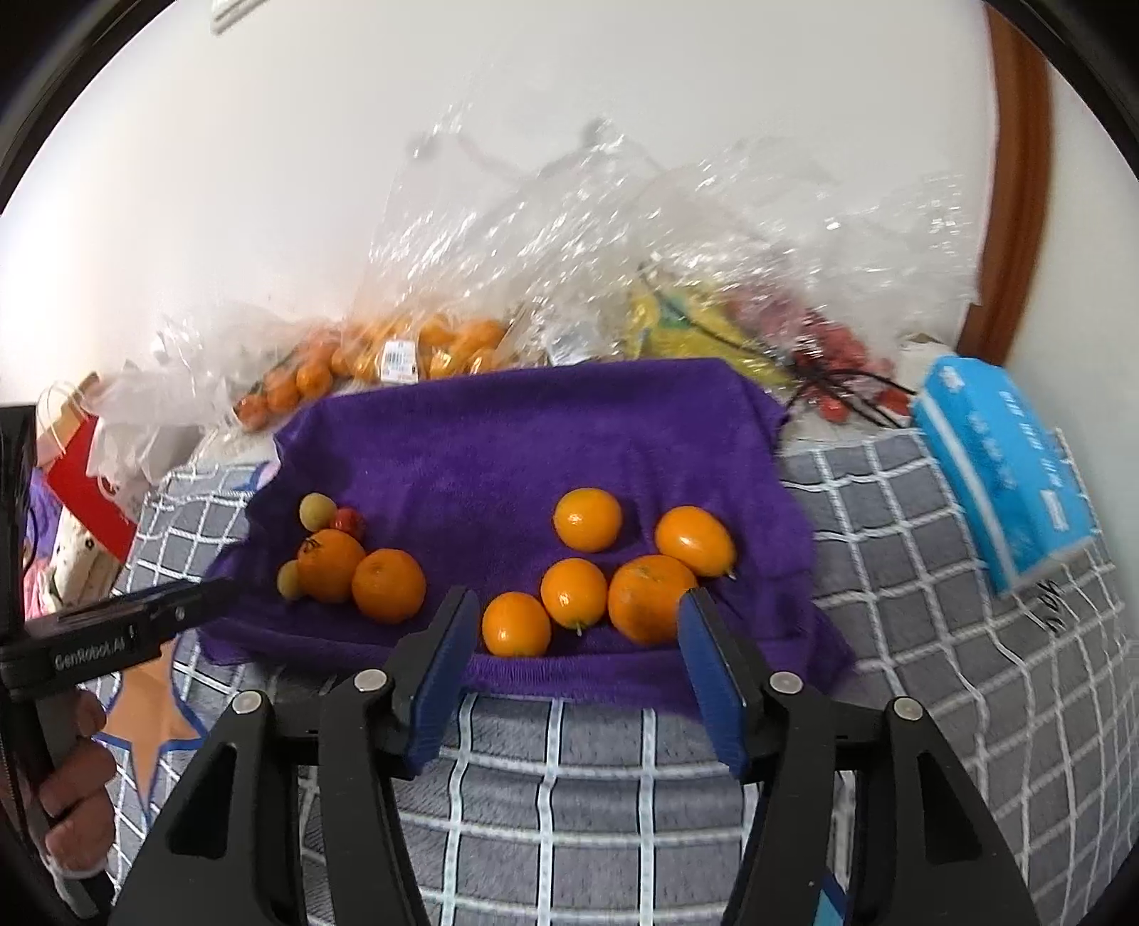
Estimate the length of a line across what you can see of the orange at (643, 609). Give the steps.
Real span ≈ 4.1 cm
Opposite edges: (632, 640), (664, 555)
Apparent span = √((664 - 632)² + (640 - 555)²) = 91 px
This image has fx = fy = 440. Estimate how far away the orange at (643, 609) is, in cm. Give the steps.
Distance = focal length · real span / apparent span = 440 · 4.1 / 91 = 19.8 cm
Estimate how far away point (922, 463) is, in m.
0.226
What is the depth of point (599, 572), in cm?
20.5
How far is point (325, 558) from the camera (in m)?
0.212
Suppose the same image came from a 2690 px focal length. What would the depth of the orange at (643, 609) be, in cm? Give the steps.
Distance = focal length · real span / apparent span = 2690 · 4.1 / 91 = 121.2 cm
